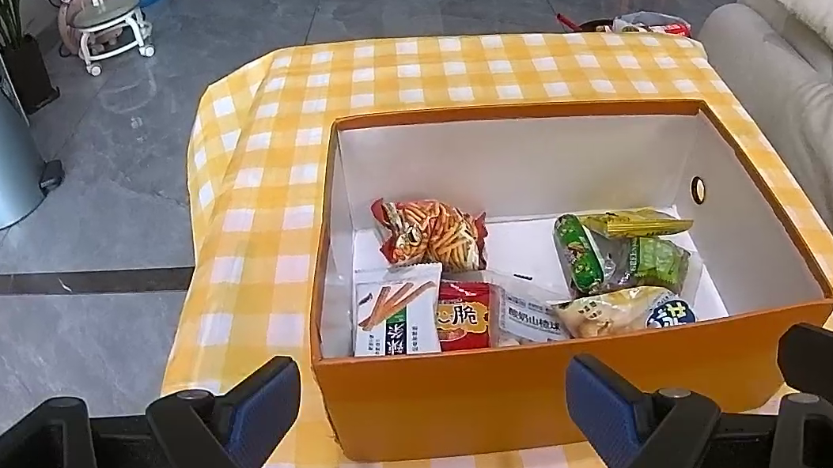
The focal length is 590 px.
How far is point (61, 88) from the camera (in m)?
1.645
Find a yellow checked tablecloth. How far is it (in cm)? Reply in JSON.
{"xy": [486, 69], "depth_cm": 69.8}
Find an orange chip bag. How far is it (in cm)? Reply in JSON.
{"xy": [435, 232], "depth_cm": 43.6}
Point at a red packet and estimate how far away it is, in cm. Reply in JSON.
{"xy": [467, 322], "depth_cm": 39.6}
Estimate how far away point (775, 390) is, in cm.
34.1
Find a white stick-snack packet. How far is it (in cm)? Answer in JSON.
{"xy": [395, 311], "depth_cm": 39.1}
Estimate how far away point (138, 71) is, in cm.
167.5
